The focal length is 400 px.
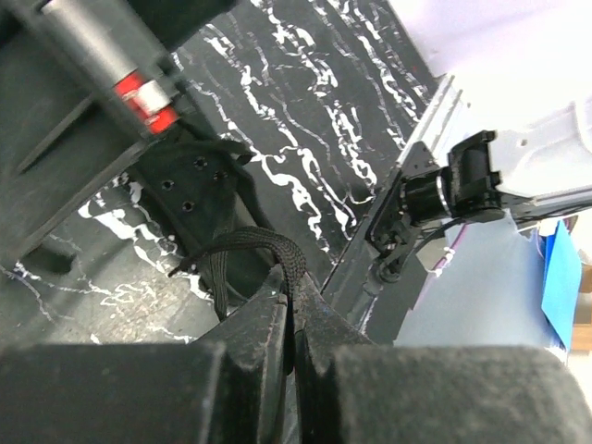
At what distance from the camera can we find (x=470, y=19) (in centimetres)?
59.8

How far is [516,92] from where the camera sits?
2.119 feet

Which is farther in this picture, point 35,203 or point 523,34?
point 523,34

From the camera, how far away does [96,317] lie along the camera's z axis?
0.270m

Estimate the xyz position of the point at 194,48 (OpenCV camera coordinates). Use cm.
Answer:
(-9.2, -15.7, 36.3)

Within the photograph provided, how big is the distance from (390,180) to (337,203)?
112 mm

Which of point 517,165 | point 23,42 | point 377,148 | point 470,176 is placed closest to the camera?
point 23,42

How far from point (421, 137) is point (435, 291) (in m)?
0.223

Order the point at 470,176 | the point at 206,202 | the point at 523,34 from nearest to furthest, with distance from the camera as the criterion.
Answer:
the point at 206,202 → the point at 470,176 → the point at 523,34

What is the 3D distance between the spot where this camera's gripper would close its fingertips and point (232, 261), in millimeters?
172

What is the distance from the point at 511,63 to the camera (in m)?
0.618

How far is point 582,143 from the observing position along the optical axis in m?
0.327

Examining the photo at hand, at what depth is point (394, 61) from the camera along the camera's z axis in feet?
1.899

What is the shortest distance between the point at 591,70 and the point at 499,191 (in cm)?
33.9

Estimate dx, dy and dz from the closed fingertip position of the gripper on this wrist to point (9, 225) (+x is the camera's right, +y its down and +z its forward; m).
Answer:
(-0.108, -0.018, 0.004)

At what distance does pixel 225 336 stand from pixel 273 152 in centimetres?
33.0

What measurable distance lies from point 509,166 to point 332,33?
26.5 cm

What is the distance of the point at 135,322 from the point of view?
285 mm

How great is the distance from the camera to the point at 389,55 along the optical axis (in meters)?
0.572

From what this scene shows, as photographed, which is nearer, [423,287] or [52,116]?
[52,116]

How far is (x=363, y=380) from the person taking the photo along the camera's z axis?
1.26 inches

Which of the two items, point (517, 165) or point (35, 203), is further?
point (517, 165)

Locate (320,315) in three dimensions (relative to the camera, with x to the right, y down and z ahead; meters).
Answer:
(0.006, 0.022, 0.095)

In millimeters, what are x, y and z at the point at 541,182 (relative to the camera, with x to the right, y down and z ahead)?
(231, -37, 373)

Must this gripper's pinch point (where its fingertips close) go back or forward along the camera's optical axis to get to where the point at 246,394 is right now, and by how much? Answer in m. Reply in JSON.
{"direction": "back", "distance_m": 0.101}

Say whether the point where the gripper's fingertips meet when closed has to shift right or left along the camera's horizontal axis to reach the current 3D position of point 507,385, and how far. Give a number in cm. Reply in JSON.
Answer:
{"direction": "right", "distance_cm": 2.0}

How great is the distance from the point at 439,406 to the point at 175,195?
27.0cm
